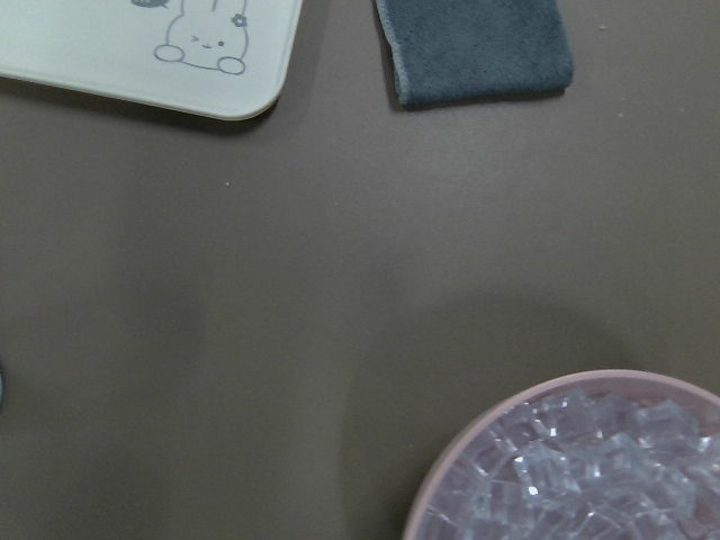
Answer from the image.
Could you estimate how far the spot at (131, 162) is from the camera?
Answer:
~33.1 cm
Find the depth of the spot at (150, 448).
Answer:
~30.4 cm
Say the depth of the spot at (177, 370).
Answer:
~31.2 cm
